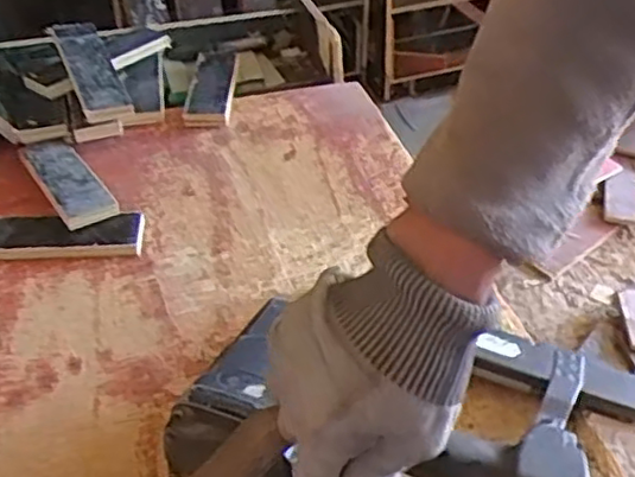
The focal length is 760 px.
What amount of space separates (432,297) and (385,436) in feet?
0.24

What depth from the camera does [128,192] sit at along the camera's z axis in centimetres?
76.8

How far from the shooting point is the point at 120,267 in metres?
0.69

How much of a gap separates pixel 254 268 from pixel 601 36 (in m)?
0.41

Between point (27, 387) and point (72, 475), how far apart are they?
8.8 cm

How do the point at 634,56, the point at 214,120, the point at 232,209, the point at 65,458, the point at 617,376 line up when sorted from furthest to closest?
the point at 617,376
the point at 214,120
the point at 232,209
the point at 65,458
the point at 634,56

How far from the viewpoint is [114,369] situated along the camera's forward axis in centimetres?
60.3

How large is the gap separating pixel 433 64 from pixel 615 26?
1849 mm

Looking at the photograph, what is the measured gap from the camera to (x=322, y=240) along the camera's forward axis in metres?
0.72

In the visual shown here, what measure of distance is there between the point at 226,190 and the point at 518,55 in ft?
1.53

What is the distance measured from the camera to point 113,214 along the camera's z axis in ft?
2.36

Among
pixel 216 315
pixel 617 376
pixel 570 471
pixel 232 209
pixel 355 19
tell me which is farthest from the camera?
pixel 355 19

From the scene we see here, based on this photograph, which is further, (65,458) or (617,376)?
(617,376)

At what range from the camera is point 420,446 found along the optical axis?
376 millimetres

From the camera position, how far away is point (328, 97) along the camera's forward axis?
36.28 inches

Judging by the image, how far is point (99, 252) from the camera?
69.1 centimetres

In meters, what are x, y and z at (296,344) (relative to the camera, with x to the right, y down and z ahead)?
(-0.011, 0.055, 0.394)

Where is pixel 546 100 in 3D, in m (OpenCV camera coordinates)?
(0.103, -0.062, 0.346)

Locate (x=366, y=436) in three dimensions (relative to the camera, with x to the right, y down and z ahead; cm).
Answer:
(2.3, 9.4, 36.5)

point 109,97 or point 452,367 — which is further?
point 109,97

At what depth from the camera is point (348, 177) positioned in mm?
791

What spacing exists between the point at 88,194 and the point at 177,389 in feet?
0.78

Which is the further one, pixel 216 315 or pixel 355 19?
pixel 355 19
